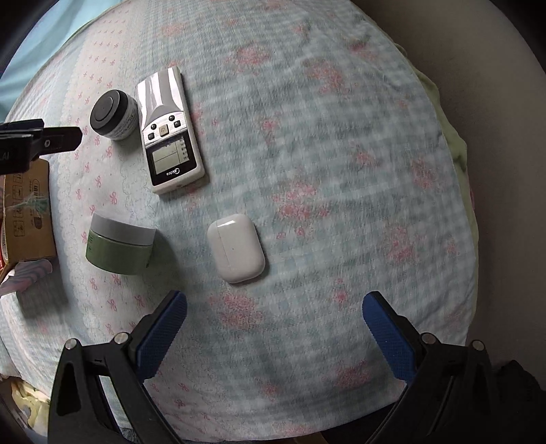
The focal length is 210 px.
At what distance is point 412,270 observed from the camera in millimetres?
194

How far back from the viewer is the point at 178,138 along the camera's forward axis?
0.176m

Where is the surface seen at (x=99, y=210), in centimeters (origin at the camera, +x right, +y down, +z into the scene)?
(-21.3, -2.8, 19.0)

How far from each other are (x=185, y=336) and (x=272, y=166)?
0.197 m

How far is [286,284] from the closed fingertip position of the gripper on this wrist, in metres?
0.063

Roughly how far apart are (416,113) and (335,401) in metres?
0.376

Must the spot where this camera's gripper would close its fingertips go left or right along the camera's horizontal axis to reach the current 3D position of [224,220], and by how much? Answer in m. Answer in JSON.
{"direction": "left", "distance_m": 0.045}

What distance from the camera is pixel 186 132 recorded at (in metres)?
0.176

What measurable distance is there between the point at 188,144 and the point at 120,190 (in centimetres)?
10.0

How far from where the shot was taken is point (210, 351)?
0.189m

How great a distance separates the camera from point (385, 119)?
190 millimetres

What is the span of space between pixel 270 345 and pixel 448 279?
23.5cm

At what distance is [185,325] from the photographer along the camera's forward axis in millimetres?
189

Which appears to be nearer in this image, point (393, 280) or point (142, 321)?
point (142, 321)

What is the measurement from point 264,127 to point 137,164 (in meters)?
0.145

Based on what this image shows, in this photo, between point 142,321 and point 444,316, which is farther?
point 444,316

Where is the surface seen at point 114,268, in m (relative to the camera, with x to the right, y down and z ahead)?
(-0.133, 0.029, 0.136)

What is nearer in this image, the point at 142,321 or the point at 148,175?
the point at 142,321

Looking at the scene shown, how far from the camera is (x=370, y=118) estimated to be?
7.50 inches

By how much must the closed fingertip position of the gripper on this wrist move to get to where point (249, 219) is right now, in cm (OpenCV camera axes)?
(-2.2, -5.0, 5.8)

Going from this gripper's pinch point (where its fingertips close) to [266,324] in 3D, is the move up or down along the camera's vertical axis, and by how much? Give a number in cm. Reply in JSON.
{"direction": "down", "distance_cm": 5.1}

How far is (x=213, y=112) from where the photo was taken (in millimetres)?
188

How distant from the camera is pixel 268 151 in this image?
0.632 ft

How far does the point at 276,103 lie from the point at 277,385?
30.5 centimetres

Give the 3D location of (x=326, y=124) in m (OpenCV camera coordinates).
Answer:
(0.054, -0.112, 0.190)
